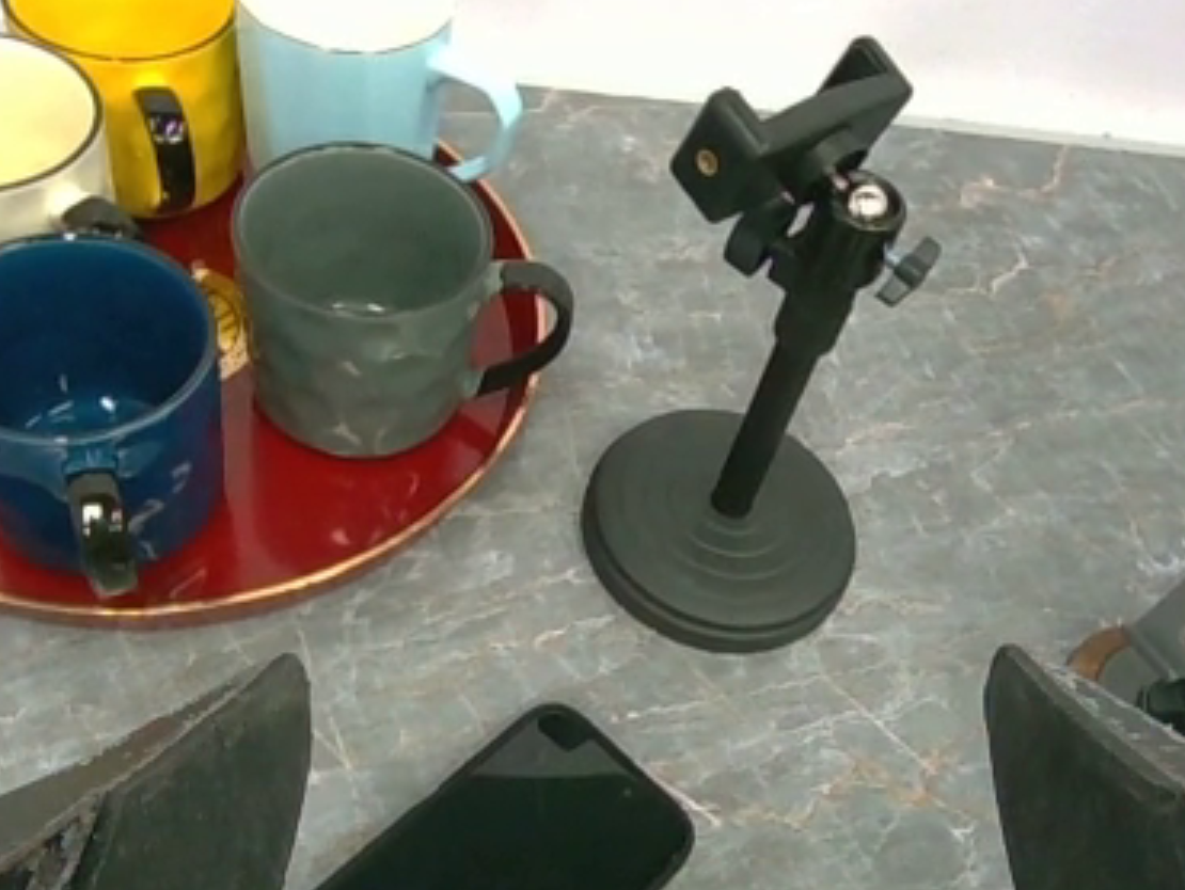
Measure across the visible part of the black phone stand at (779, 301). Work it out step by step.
True span ≈ 21.4 cm
Edges: (690, 645), (845, 53)
Apparent span = √((845 − 690)² + (645 − 53)²) = 612 px
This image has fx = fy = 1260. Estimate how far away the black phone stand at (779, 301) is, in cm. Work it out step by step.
Distance = focal length × true span ÷ apparent span = 1260 × 21.4 ÷ 612 = 44.1 cm
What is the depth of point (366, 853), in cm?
39.8
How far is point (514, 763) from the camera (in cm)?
42.6
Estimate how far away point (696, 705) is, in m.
0.465
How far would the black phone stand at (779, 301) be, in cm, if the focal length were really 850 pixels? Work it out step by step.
Distance = focal length × true span ÷ apparent span = 850 × 21.4 ÷ 612 = 29.7 cm
